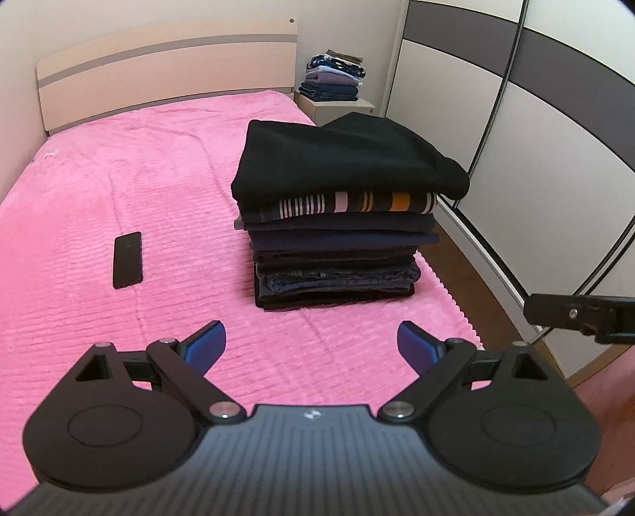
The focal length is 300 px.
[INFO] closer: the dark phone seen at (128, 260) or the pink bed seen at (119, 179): The dark phone
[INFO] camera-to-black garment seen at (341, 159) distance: 44 cm
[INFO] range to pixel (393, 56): 154 cm
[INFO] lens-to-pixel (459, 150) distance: 143 cm
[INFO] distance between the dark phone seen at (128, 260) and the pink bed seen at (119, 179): 41 cm
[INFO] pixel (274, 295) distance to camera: 56 cm
